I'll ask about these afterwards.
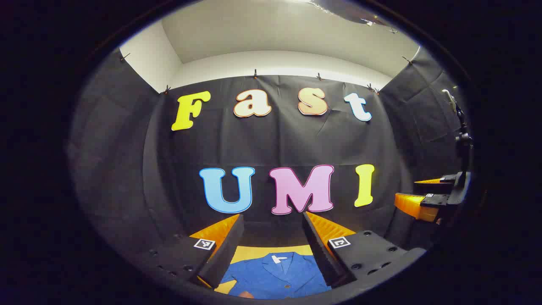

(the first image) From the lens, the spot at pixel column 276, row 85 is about 0.781 m away.
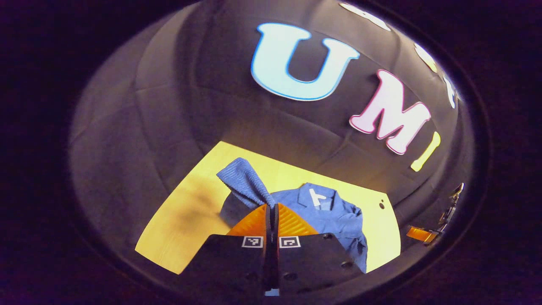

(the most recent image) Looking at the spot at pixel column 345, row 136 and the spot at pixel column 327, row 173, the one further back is the spot at pixel column 327, row 173.
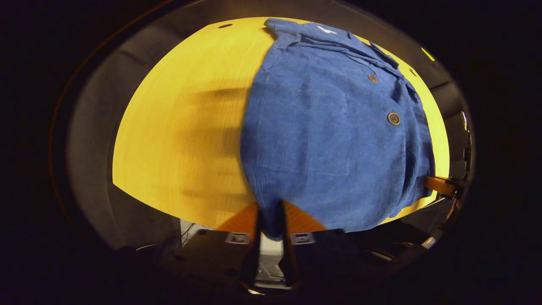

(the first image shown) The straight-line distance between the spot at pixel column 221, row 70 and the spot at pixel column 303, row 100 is 0.703 m.
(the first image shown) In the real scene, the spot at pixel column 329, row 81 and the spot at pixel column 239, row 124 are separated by 0.741 m, point to point.
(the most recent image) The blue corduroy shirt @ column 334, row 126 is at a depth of 0.146 m.
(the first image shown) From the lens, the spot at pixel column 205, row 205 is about 0.723 m away.
